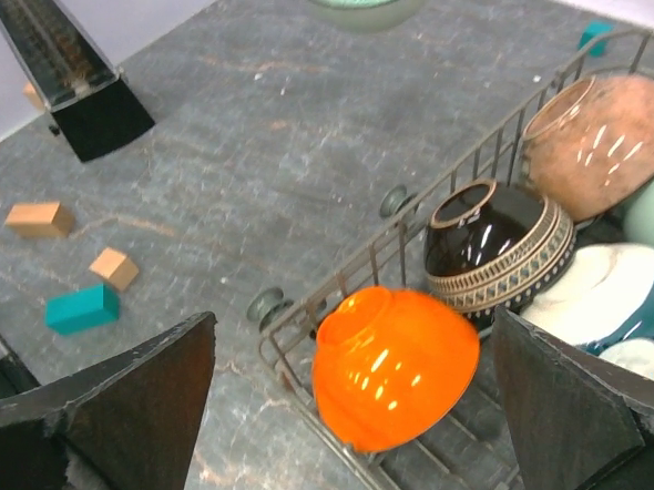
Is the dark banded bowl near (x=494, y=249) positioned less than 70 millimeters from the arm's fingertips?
no
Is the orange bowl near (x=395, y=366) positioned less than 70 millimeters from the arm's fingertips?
no
